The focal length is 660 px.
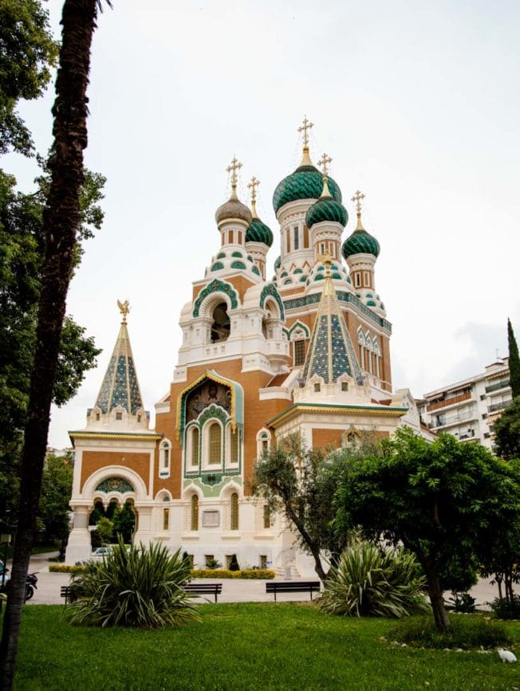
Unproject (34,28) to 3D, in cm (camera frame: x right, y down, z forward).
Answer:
(-406, -572, 1180)

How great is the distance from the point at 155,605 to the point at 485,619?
18.5 ft

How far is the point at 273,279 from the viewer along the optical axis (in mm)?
36375

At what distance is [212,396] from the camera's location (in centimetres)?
2738

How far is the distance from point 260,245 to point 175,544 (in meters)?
18.5

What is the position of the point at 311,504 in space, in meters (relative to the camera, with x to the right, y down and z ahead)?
(1.28, 3.94, 16.25)

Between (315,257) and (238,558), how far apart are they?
1667 centimetres

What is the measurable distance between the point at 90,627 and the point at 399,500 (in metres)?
5.24

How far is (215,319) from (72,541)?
1162cm

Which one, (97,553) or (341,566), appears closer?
(341,566)

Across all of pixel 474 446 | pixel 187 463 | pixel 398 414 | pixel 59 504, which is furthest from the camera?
pixel 59 504

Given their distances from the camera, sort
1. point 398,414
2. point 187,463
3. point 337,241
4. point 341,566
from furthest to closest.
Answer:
point 337,241, point 187,463, point 398,414, point 341,566

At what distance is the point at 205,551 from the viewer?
83.9 feet

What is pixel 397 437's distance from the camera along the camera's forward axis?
10898 mm

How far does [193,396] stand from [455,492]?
19.6 metres

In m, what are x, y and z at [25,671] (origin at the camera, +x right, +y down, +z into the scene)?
(-2.67, 3.72, 7.46)

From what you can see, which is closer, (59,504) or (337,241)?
(337,241)

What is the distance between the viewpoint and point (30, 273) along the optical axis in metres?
13.0

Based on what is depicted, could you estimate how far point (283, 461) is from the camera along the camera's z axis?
55.3 ft

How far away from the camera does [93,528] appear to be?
154ft

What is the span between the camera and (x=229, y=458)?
2620 centimetres

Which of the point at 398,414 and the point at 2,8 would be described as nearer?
the point at 2,8

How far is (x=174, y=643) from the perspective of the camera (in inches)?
356
